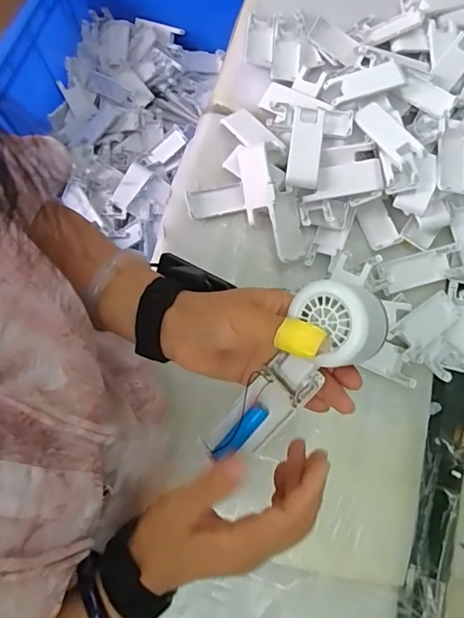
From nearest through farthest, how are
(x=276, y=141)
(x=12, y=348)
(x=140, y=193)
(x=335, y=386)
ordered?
1. (x=12, y=348)
2. (x=335, y=386)
3. (x=276, y=141)
4. (x=140, y=193)

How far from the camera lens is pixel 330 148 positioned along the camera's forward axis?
549mm

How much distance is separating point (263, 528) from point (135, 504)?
160mm

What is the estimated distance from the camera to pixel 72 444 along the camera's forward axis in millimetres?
311

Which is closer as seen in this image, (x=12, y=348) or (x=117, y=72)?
(x=12, y=348)

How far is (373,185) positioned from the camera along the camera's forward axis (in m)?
0.547

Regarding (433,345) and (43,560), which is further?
(433,345)

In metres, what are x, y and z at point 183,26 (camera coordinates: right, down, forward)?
(-0.093, -0.541, 0.826)

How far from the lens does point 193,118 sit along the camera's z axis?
34.01 inches

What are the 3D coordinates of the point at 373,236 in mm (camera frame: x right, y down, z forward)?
(178, -93, 576)

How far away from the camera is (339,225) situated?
1.871ft

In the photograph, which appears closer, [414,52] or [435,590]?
[435,590]

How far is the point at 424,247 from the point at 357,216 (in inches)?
3.60

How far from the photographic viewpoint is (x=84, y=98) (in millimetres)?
847

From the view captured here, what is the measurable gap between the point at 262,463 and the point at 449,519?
0.680 feet

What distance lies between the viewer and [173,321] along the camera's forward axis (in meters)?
0.334

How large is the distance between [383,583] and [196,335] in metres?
0.357

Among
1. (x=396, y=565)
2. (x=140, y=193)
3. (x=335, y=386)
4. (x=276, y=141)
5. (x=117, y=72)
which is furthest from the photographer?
(x=117, y=72)

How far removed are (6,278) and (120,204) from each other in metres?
0.500

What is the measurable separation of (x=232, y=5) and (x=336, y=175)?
440 mm

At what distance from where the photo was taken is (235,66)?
24.27 inches

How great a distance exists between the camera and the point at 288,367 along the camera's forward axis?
1.160ft

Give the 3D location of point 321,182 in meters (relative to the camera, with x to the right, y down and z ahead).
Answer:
(0.111, -0.157, 0.556)
